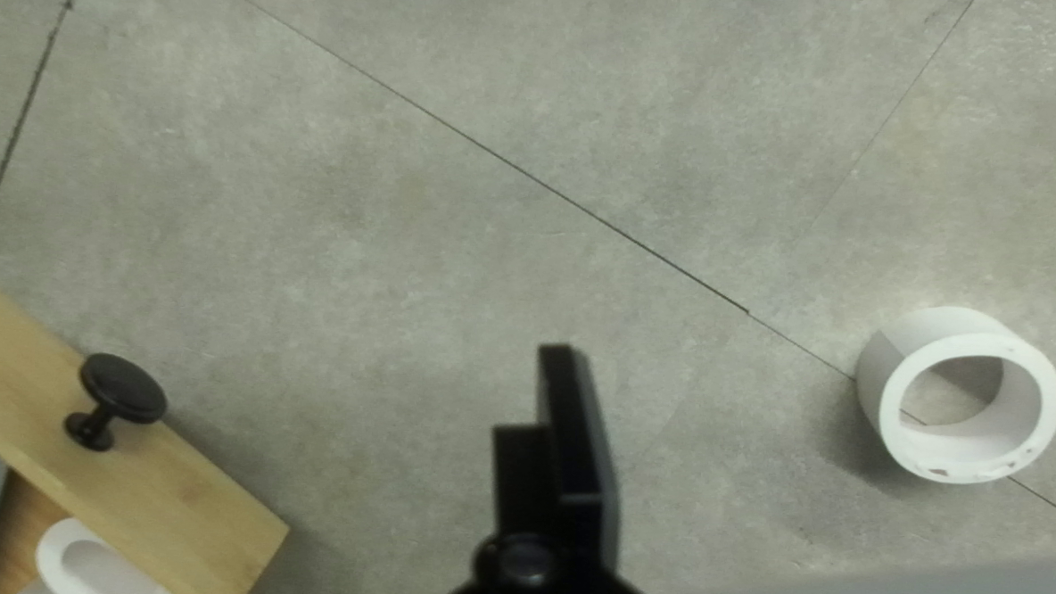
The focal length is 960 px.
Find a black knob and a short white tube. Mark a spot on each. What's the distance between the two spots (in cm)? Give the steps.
Black knob: at (122, 389), depth ≈ 32.6 cm
Short white tube: at (994, 458), depth ≈ 39.6 cm
Difference in the image plane ≈ 33.3 cm
Depth difference = 39.6 - 32.6 = 7.0 cm
Total distance = √(difference in the image plane² + depth difference²) = √(33.3² + 7.0²) = 34.0 cm
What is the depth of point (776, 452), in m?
0.416
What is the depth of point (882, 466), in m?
0.411
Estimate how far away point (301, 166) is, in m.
0.402
